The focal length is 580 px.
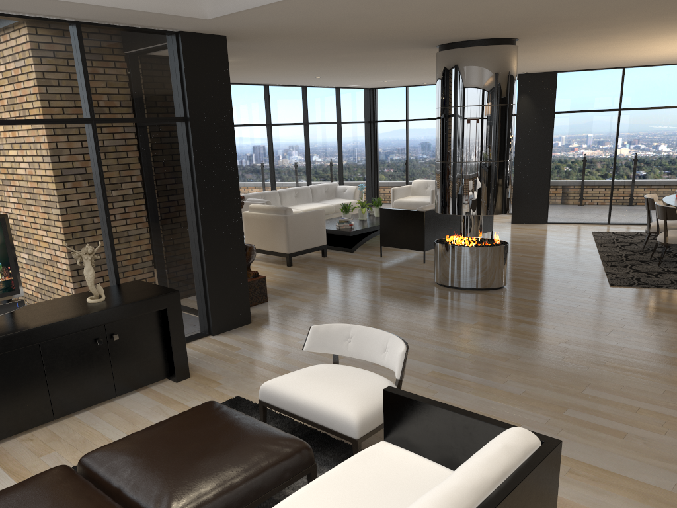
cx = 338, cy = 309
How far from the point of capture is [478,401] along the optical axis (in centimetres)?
416

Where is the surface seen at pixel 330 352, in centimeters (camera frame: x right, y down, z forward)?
(-5, 28, 383)

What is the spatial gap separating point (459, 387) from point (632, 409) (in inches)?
45.9

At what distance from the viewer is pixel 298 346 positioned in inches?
211

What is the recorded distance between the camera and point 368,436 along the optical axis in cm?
317

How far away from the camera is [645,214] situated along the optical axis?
421 inches

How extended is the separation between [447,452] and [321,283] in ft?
17.0

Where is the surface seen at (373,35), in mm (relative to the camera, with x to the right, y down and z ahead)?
(332, -2624, 5581)

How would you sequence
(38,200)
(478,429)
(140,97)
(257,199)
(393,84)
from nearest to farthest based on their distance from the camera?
(478,429) → (38,200) → (140,97) → (257,199) → (393,84)

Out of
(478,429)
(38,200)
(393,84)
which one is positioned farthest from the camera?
(393,84)

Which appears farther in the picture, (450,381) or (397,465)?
(450,381)

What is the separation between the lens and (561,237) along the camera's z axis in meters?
9.92

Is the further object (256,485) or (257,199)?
(257,199)

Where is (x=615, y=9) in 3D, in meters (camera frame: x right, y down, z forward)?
(2.27, -2.45, 4.77)

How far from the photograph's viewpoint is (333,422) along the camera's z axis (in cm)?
319

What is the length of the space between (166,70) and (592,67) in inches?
315

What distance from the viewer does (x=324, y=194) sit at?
11855mm

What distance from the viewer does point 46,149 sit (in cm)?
439

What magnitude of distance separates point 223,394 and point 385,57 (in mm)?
5077

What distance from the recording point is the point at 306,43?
5958 millimetres

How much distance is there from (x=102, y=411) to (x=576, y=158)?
966 cm

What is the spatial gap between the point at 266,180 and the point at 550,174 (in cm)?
538

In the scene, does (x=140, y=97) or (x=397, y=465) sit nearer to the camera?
(x=397, y=465)
